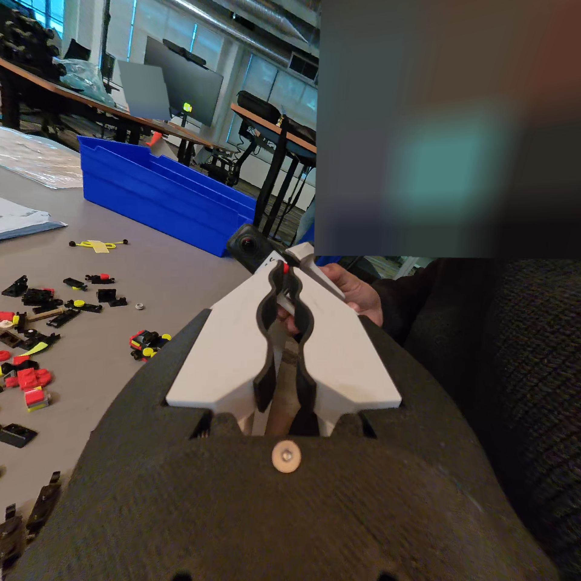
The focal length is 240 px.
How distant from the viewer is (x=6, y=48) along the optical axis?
1.55 meters

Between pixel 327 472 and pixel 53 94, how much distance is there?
2844mm

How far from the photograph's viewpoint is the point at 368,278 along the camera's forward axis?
1.76 metres

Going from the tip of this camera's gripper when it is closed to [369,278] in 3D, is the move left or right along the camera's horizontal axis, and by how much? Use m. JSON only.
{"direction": "right", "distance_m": 0.578}

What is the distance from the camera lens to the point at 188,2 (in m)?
4.61

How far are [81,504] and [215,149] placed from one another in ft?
15.74

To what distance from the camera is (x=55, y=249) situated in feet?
0.99

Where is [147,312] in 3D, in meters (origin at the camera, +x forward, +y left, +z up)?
(0.280, 0.164, -0.025)

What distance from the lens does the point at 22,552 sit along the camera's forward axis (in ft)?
0.39

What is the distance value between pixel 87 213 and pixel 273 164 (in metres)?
1.40

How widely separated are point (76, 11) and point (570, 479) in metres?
8.44

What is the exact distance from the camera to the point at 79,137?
0.40 metres

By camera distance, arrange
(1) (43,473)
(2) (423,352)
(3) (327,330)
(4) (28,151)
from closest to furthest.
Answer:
(3) (327,330) → (1) (43,473) → (2) (423,352) → (4) (28,151)

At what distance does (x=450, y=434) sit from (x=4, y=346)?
0.29 meters

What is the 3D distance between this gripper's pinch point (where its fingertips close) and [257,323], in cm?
6.9

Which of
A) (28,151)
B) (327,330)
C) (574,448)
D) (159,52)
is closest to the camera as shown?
(327,330)

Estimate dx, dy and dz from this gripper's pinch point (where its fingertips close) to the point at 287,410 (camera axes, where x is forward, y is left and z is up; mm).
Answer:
(102, 3, -140)

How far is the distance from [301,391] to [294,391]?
22.1 cm

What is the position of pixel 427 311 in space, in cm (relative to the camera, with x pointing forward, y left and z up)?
(28.6, -16.0, -2.5)

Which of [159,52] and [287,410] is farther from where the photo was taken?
[159,52]

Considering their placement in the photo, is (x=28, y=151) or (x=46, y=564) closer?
(x=46, y=564)

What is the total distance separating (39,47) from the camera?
5.320 feet

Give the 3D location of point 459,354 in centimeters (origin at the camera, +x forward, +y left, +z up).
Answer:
(20.8, -14.5, -5.5)

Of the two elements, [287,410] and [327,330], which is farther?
[287,410]

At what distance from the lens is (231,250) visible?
0.969 ft

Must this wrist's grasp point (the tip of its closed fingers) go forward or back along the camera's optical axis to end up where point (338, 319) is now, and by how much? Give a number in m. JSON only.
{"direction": "back", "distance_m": 0.060}

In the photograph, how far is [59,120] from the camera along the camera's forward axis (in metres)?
2.35
